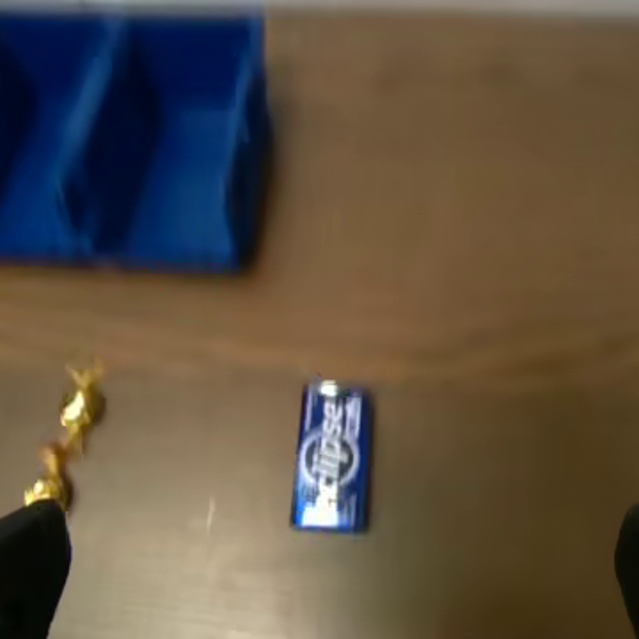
Q: Moving forward 10 in along where it's aimed, does the hand stay short of the blue wrapper at (332, 473)?
A: No
Q: can u tell if the blue wrapper at (332, 473) is left or right of gripper
A: Left
